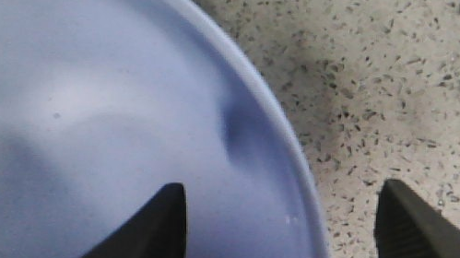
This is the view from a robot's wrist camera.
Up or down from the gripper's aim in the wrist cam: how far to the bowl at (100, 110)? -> 0.009 metres up.
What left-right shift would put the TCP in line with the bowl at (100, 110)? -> 0.065 metres left.
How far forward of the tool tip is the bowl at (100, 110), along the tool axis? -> 0.048 metres.
